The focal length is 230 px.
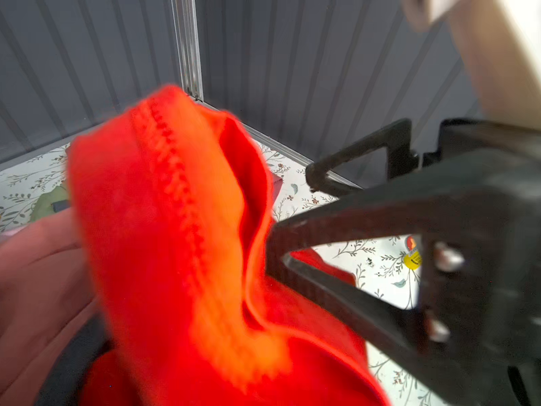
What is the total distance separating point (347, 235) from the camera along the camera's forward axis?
7.0cm

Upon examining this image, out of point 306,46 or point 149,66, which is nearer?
point 306,46

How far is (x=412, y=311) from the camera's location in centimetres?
7.4

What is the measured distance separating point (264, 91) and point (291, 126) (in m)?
0.101

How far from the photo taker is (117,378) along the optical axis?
0.229 feet

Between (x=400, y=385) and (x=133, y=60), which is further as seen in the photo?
(x=133, y=60)

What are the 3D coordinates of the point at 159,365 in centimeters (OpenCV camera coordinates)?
(-2.9, 4.1, 6.3)

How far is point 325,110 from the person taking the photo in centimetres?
49.3

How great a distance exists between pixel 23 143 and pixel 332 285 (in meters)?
0.590

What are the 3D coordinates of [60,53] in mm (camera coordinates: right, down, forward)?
(-356, -237, 417)

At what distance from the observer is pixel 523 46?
0.061 meters

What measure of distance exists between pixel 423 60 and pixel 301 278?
0.433 m

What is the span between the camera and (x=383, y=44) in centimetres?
37.1

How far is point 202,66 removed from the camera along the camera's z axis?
2.041 feet

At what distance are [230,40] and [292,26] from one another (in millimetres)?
166

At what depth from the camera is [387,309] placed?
77 millimetres

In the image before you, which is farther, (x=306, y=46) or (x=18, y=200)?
(x=306, y=46)
